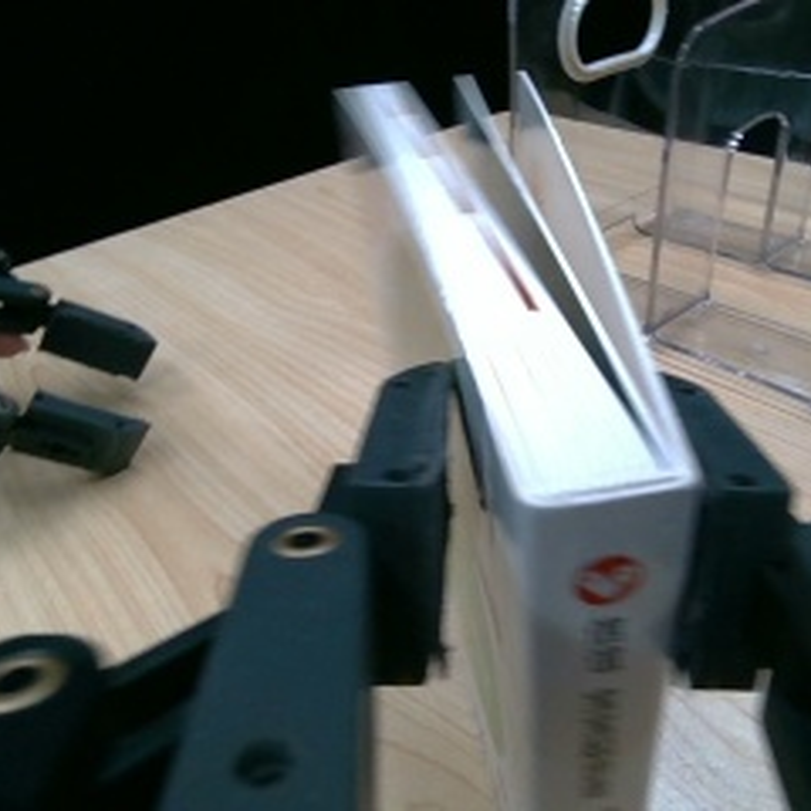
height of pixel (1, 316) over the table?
4.8 cm
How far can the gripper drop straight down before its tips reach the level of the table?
9.9 cm
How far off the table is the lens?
17.0 cm
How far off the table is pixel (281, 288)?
0.0 cm
